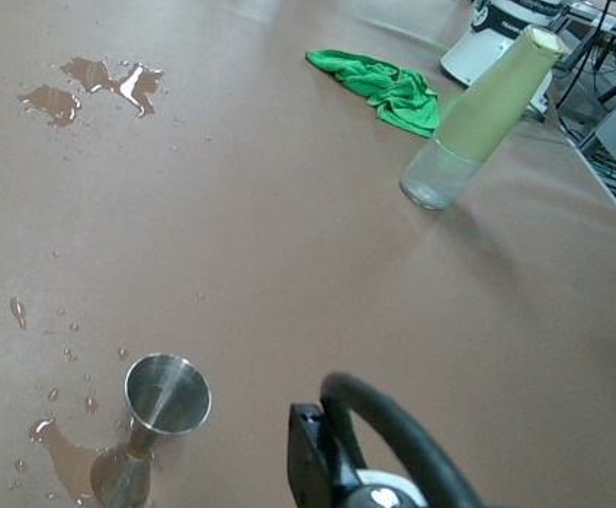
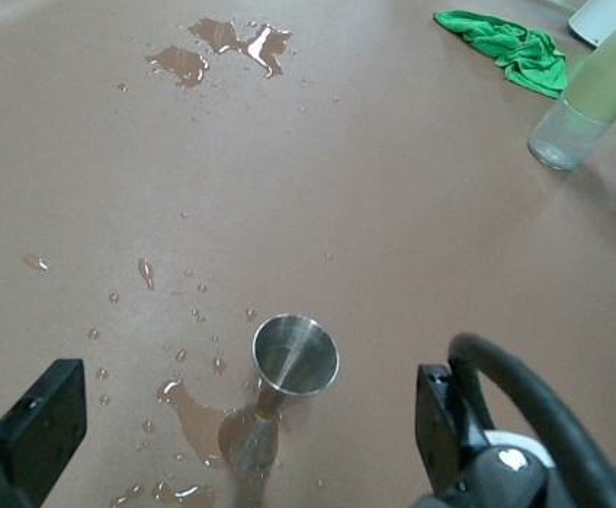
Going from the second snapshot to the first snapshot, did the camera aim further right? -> yes
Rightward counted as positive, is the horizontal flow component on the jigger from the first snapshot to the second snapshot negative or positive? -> positive
